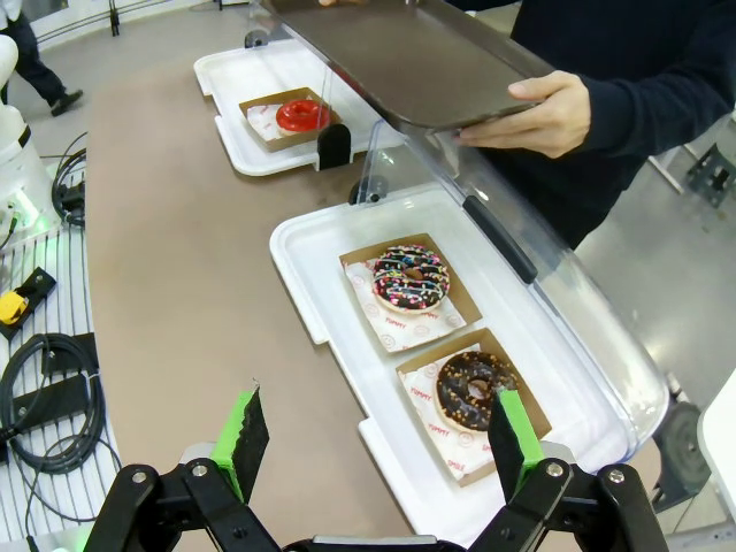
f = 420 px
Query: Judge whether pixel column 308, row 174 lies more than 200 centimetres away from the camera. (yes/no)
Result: no
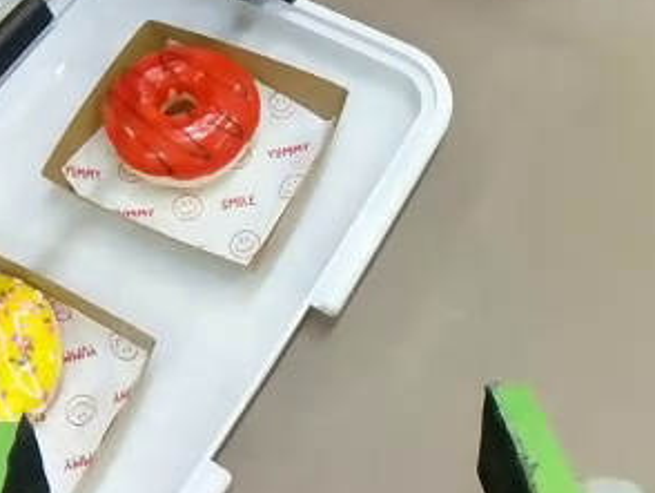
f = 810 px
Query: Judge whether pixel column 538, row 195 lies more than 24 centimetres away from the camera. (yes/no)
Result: yes
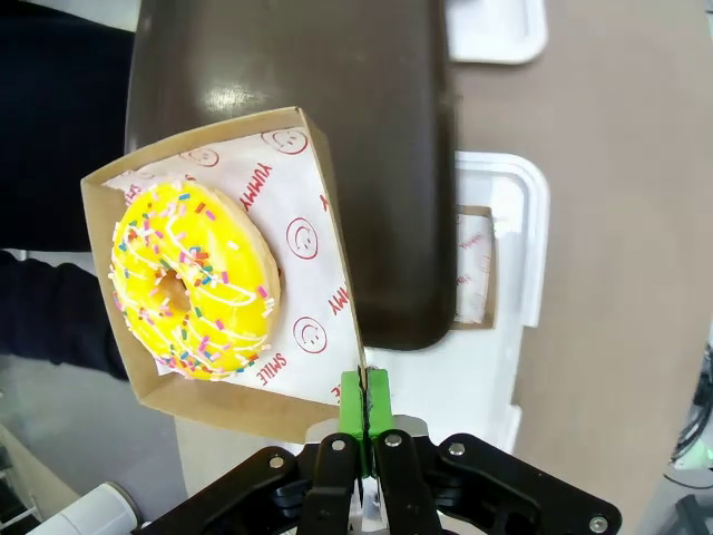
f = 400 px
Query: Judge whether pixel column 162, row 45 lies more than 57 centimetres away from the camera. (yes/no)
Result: no
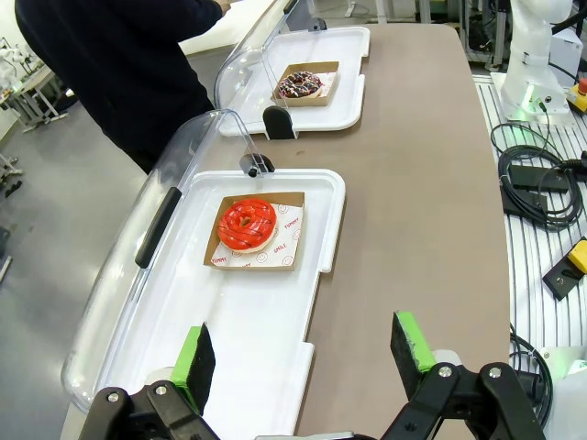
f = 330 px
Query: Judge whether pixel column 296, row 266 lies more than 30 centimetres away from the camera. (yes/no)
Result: yes
